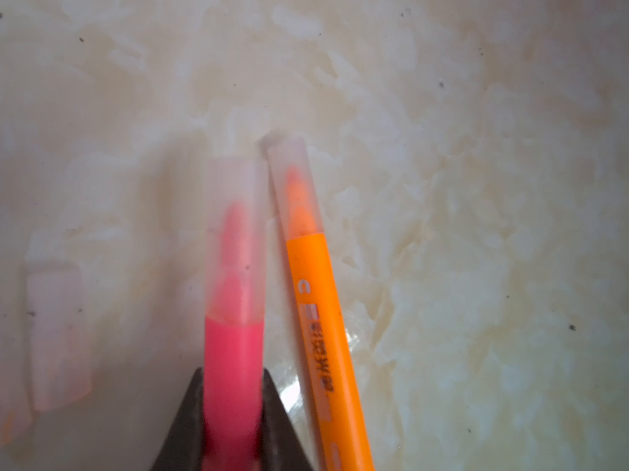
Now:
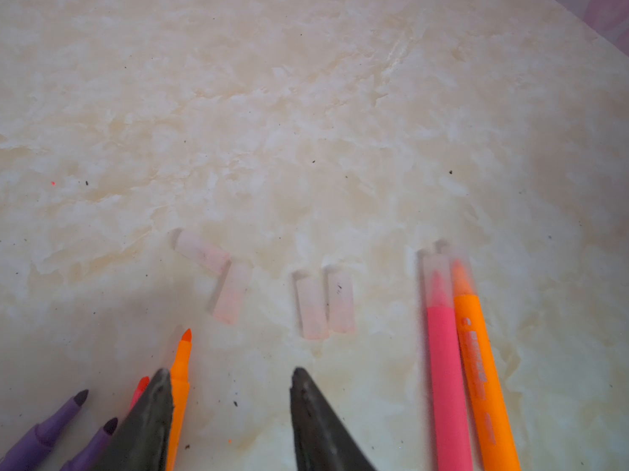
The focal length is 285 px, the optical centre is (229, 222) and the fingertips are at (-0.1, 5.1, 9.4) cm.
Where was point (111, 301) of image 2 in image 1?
out of view
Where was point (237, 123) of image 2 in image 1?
out of view
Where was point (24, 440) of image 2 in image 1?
out of view
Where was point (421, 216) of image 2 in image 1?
[237, 95]
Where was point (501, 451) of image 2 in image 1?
out of view
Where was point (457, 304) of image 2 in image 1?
[290, 257]
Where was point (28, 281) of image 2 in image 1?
out of view
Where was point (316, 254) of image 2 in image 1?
[13, 237]
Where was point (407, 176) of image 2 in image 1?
[211, 17]
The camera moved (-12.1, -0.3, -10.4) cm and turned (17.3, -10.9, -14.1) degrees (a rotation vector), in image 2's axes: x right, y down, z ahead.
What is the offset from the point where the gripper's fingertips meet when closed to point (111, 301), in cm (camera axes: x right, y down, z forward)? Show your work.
Match in image 1: out of view, so can't triangulate
Depth: about 18.2 cm
Right of the camera: about -7.6 cm
Down from the camera: about 4.7 cm
Offset = (right, down, depth) - fingertips = (-7.6, 4.7, 18.2) - (-0.1, 5.1, 9.4) = (-7.5, -0.4, 8.8) cm
Would the fingertips close on that exact spot? no
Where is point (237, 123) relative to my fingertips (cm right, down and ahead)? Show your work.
Match in image 1: out of view, so can't triangulate
Depth: about 25.6 cm
Right of the camera: about 0.7 cm
Down from the camera: about -8.3 cm
Offset = (right, down, depth) - fingertips = (0.7, -8.3, 25.6) - (-0.1, 5.1, 9.4) = (0.8, -13.4, 16.2) cm
Would the fingertips close on that exact spot? no
